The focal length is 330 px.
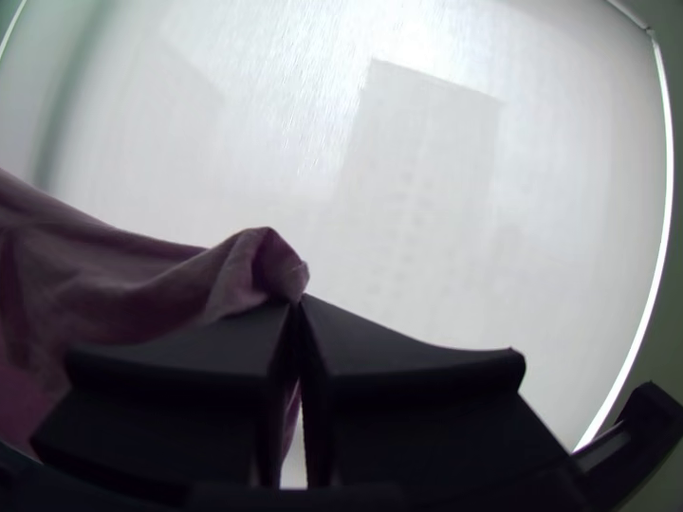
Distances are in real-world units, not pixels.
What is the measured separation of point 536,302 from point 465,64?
429mm

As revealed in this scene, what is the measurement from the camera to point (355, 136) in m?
0.471

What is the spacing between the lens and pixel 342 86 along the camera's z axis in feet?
1.508

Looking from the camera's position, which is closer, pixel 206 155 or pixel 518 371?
pixel 518 371

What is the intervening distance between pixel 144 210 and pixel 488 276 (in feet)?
1.946

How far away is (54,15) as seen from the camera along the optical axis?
0.415 metres

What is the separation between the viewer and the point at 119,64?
1.473 feet

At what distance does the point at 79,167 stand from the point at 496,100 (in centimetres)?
79.4

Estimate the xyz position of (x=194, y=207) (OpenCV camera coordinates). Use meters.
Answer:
(-0.237, -0.076, 0.487)

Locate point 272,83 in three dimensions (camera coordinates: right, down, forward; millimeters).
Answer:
(-105, -274, 460)

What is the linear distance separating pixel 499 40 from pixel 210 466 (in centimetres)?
64.9

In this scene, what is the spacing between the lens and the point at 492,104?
18.10 inches

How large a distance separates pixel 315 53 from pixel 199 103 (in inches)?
8.37

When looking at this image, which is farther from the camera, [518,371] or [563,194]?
[563,194]

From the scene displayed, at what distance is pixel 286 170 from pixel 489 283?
0.378 meters

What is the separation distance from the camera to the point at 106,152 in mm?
473

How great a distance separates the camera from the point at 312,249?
1.625ft

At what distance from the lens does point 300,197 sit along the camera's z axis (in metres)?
0.485

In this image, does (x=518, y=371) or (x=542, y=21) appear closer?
(x=518, y=371)

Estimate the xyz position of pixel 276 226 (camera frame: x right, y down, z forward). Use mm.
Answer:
(-99, -45, 490)

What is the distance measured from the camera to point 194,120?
0.468m
